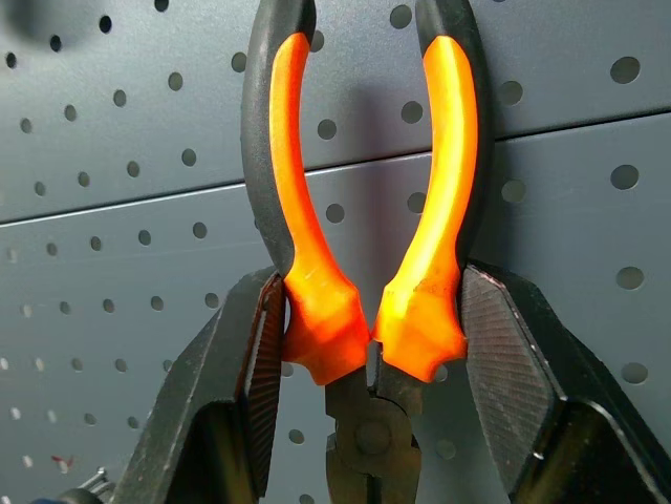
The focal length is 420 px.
From this vantage point, how far off is the surface at (299, 227) in centimeters? No need to be exact.
9 centimeters
I'm checking: the surface at (26, 252) further than 10 centimeters from the camera? (yes/no)
Yes
Relative to the surface at (511, 441), how far back does the surface at (560, 248) sit in centimeters? No need to be exact.
5 centimeters
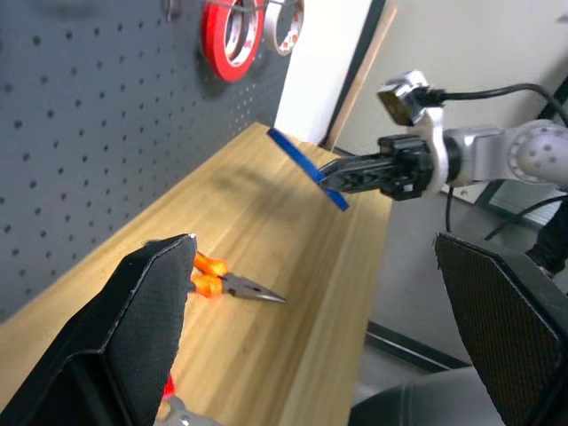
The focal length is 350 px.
From this vantage point, how far off is the surface at (86, 63) in centimeters? No need to be exact.
25 centimeters
I'm checking: the surface at (323, 354) further than 80 centimeters from the camera? (yes/no)
No
Relative to the surface at (475, 335), how far back does the surface at (24, 114) sit in centimeters? No need to be exact.
14 centimeters
